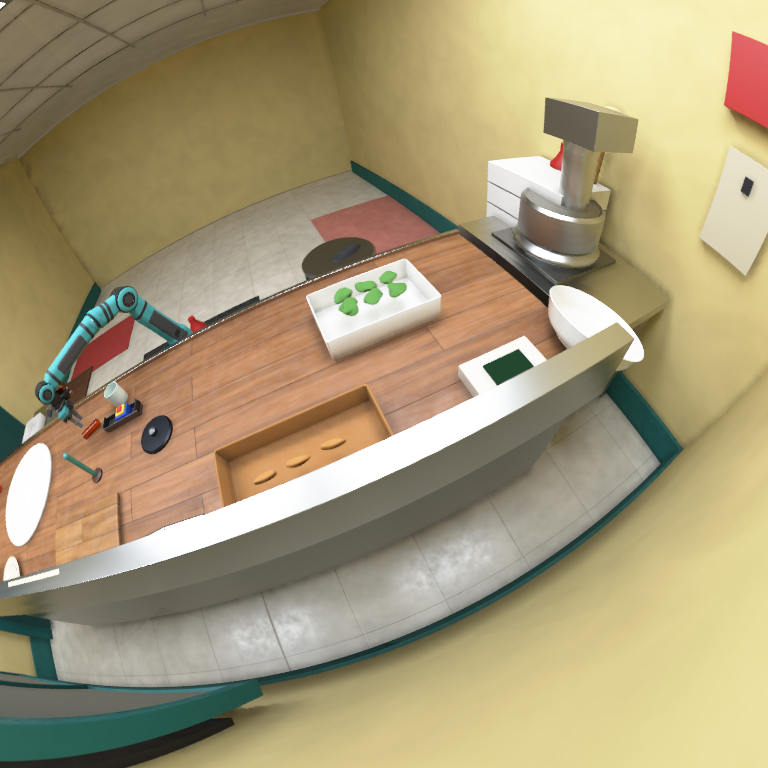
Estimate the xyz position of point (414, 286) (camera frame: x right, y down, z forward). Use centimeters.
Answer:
(12.2, -38.9, 127.3)

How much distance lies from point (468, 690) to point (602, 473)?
1674 millimetres

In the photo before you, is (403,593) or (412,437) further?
(403,593)

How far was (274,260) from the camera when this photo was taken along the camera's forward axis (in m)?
3.322

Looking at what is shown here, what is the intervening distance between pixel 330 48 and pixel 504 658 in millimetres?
5971

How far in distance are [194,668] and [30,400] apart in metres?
3.317

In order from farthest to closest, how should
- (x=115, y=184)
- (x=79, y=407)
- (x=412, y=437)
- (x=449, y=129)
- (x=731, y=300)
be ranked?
1. (x=115, y=184)
2. (x=449, y=129)
3. (x=79, y=407)
4. (x=731, y=300)
5. (x=412, y=437)

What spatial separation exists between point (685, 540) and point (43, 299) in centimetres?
575.2

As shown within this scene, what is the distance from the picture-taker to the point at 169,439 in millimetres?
1010

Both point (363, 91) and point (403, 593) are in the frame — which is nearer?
point (403, 593)

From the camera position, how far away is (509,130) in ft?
5.222

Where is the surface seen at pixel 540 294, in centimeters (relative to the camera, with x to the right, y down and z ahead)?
(67.2, -38.4, 127.1)

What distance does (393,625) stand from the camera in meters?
1.317

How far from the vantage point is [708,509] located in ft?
1.251

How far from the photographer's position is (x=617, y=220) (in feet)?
4.151

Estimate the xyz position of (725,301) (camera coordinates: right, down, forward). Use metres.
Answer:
(1.493, -0.361, 0.848)

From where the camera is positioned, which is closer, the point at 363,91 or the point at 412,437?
the point at 412,437

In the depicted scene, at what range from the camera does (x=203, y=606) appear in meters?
1.401

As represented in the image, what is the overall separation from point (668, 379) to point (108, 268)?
23.726 ft

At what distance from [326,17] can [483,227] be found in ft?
14.695

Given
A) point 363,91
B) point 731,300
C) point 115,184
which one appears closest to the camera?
point 731,300

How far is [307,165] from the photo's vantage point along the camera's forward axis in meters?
4.538

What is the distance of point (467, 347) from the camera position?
3.497ft
